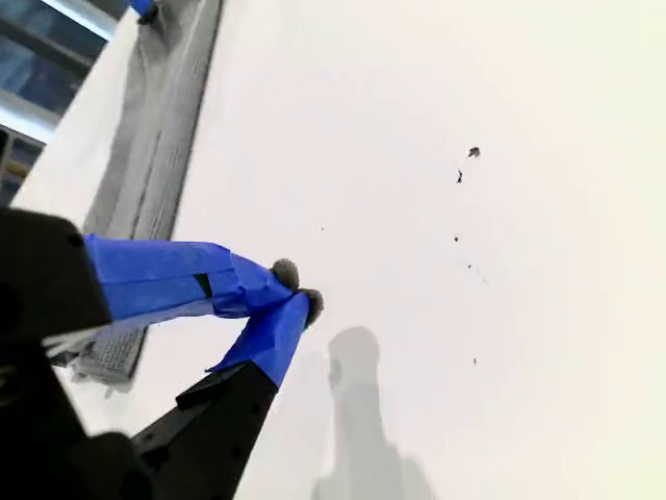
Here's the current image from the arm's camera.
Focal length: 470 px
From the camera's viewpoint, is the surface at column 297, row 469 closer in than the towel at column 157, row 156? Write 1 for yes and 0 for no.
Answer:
1
